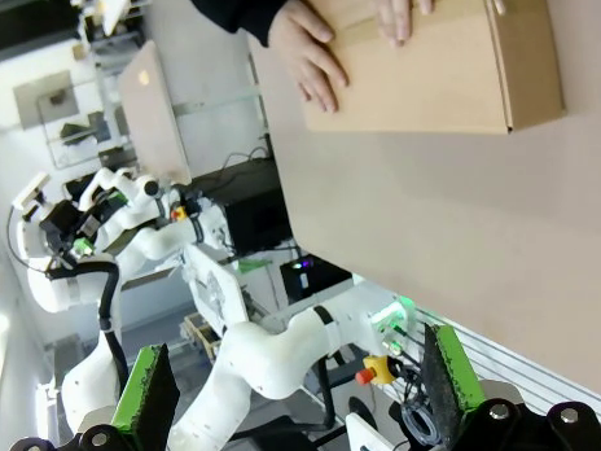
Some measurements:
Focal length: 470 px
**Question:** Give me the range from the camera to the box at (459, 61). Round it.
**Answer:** 0.4 m.

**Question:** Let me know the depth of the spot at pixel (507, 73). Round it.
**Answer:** 0.4 m.

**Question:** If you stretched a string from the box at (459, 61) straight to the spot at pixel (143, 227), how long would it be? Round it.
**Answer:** 1.9 m.

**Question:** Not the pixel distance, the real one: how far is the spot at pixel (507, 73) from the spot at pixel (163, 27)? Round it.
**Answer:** 4.6 m.

